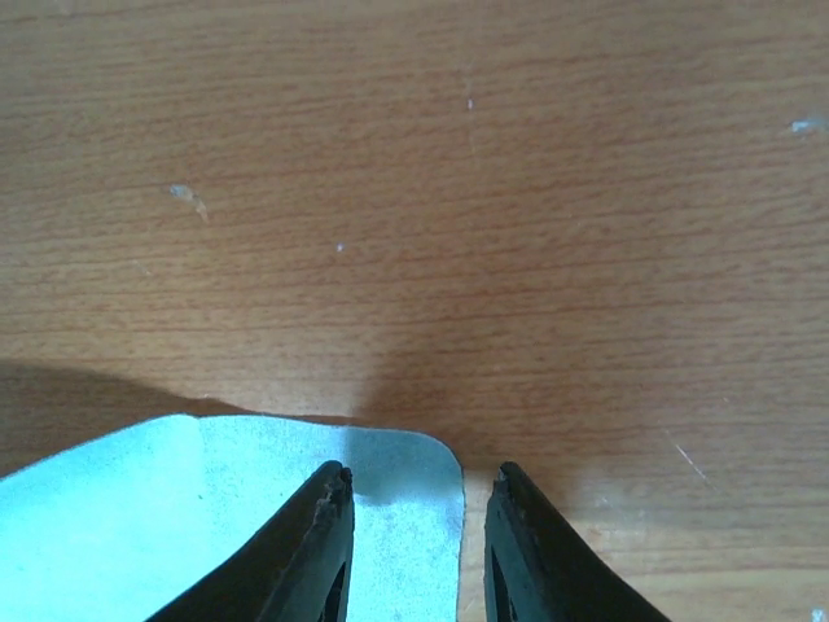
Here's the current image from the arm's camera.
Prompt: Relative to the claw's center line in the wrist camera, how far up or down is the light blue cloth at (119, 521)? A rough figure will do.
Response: To line the gripper up with the light blue cloth at (119, 521) in its own frame, it must move 2 cm down.

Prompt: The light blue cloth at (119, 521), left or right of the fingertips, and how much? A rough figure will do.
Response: The left-right offset of the light blue cloth at (119, 521) with respect to the end effector is 7 cm left.

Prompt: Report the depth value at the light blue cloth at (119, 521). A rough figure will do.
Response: The photo places the light blue cloth at (119, 521) at a depth of 11 cm.

